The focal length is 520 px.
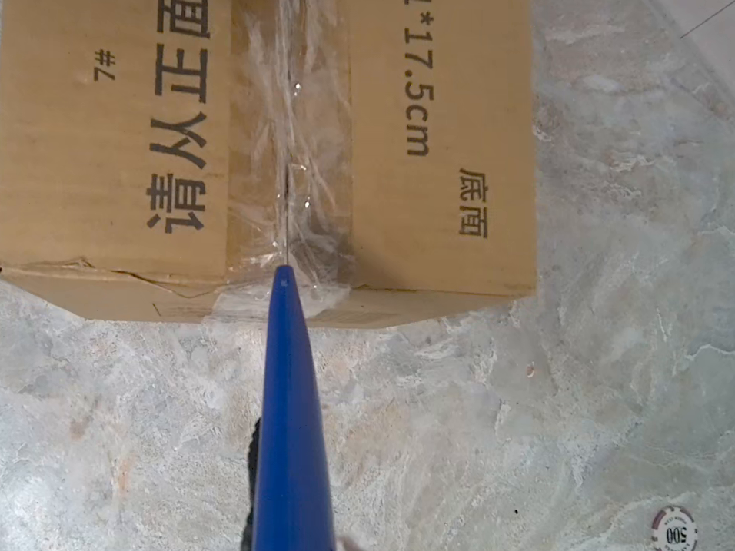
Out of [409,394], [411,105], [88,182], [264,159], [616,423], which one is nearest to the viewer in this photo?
[88,182]

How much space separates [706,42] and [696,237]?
6.92 inches

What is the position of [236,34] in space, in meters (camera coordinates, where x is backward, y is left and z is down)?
(-0.189, 0.050, -0.081)

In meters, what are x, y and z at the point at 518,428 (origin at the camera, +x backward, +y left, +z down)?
(-0.421, -0.113, 0.113)

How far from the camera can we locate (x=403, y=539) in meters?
0.38

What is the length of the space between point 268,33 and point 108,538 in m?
0.30

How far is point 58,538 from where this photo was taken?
0.994 feet

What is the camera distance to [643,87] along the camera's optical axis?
0.51 metres

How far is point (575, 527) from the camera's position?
0.42 m

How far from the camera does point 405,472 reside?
38.6 cm

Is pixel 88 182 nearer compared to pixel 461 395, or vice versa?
pixel 88 182

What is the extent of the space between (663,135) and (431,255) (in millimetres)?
393

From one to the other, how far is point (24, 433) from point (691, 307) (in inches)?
20.95

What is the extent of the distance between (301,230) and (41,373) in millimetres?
244

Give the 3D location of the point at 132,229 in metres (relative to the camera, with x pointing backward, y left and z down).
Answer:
(-0.164, 0.080, -0.014)

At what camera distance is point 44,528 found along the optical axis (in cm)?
30.1

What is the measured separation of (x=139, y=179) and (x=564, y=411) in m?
0.38

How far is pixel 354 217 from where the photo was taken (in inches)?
7.56

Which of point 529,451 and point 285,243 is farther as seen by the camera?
point 529,451

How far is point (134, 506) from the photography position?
1.053ft

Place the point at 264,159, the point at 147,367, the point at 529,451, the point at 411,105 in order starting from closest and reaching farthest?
1. the point at 264,159
2. the point at 411,105
3. the point at 147,367
4. the point at 529,451

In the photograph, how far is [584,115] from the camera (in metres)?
0.48
